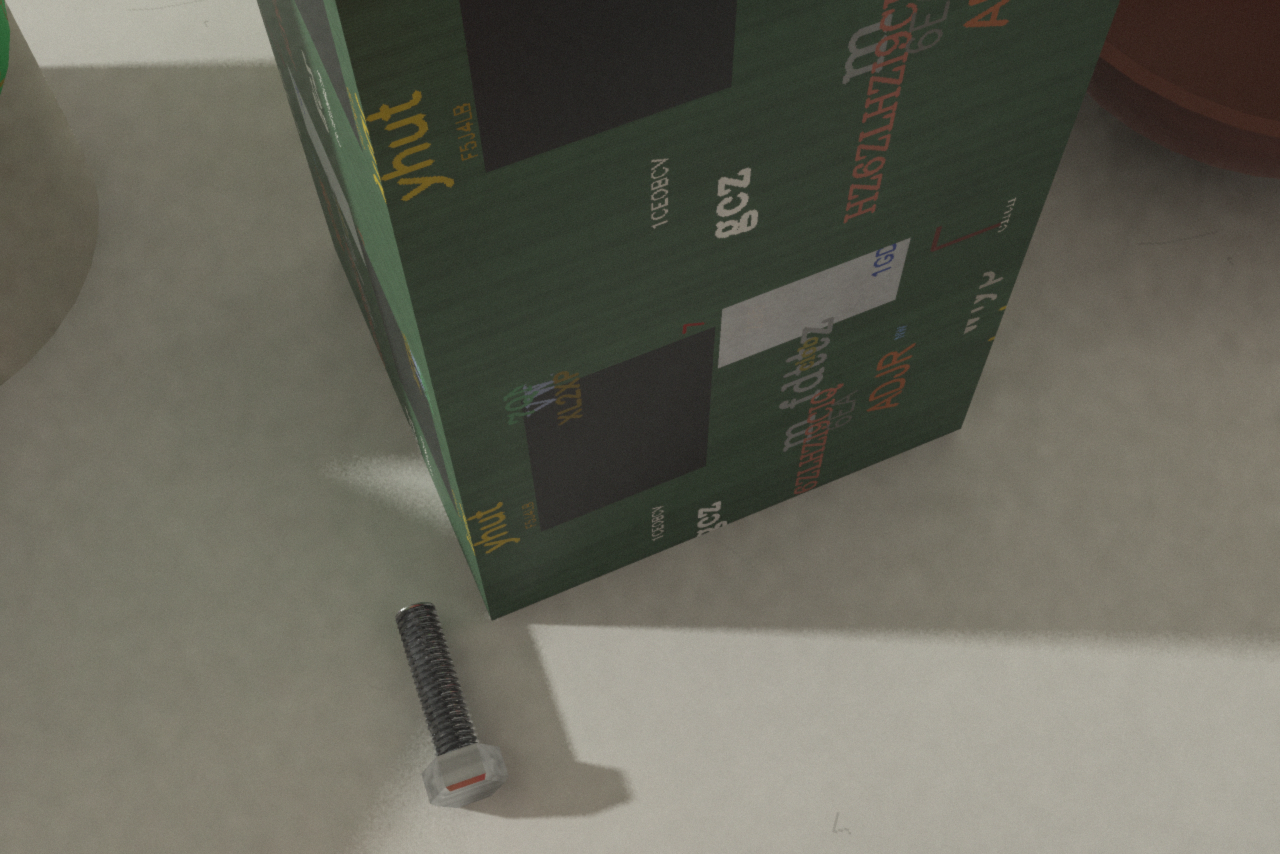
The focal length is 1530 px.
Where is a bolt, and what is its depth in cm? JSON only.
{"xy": [446, 716], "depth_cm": 20.3}
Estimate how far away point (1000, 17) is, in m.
0.15
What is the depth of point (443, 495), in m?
0.21
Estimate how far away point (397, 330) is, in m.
0.18
